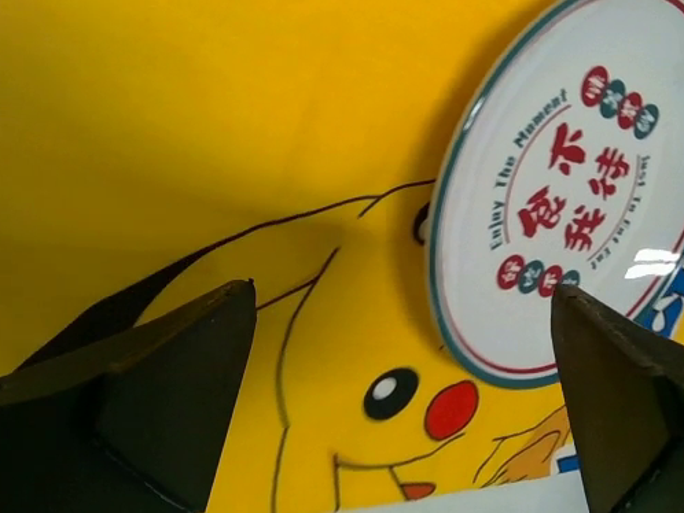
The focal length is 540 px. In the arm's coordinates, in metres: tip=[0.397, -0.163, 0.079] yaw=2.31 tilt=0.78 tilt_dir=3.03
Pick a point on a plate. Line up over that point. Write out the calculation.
Plate: at (581, 176)
Where the gripper would land: (307, 229)
Gap right in the picture ≈ 0.142 m
Gap up in the picture ≈ -0.003 m
Picture right, in the arm's axes = (cos(yaw), sin(yaw)) = (cos(2.31), sin(2.31)) = (-0.674, 0.739)
Picture up, in the arm's axes = (-sin(yaw), cos(yaw)) = (-0.739, -0.674)
Move = gap right × picture right + gap up × picture up = 0.142 × (-0.674, 0.739) + (-0.003) × (-0.739, -0.674) = (-0.093, 0.107) m
Target = tip + move = (0.397, -0.163) + (-0.093, 0.107) = (0.304, -0.056) m
Length of the move = √((-0.093)² + 0.107²) = 0.142 m
Lined up to begin with (within 0.02 m)? 0.142 ≥ 0.02, so no
